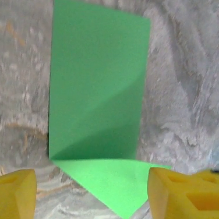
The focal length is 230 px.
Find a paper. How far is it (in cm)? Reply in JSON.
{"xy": [96, 89], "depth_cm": 17.1}
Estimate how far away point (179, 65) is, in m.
0.254
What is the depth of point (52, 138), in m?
0.150
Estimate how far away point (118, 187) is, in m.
0.197
